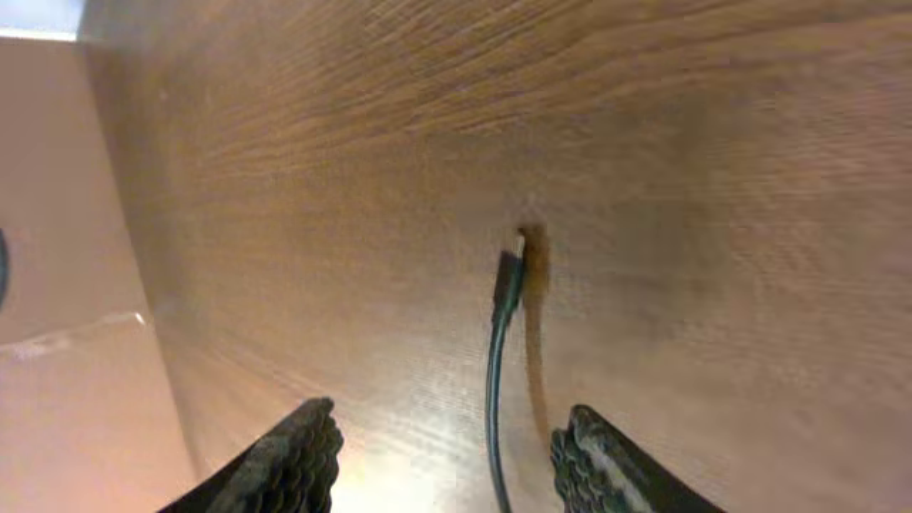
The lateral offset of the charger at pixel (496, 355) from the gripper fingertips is 1.6 cm to the right.
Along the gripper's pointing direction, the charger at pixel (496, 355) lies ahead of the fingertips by 6.8 cm.
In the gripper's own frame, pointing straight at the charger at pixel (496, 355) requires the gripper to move down.
